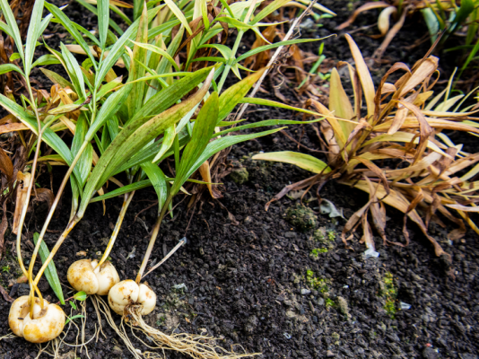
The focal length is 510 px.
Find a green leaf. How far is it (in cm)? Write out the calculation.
Location: (146, 128)
Opposite edges: (80, 205), (211, 71)
Span in pixels = √((211 − 80)² + (205 − 71)²) = 187 px
Actual span ≈ 14.3 cm
Depth = focal length × actual span / span in pixels = 510 × 14.3 / 187 = 39.0 cm
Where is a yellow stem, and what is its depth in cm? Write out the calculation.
Location: (117, 228)
Opposite edges: (99, 266), (133, 191)
Span in pixels = √((133 − 99)² + (266 − 191)²) = 82 px
Actual span ≈ 7.1 cm
Depth = focal length × actual span / span in pixels = 510 × 7.1 / 82 = 44.2 cm
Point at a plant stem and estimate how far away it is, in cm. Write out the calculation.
Location: (27, 202)
Opposite edges: (29, 80), (30, 319)
Span in pixels = √((30 − 29)² + (319 − 80)²) = 239 px
Actual span ≈ 18.2 cm
Depth = focal length × actual span / span in pixels = 510 × 18.2 / 239 = 38.8 cm
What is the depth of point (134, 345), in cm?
41.7
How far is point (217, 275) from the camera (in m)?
0.461
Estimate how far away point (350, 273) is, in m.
0.471
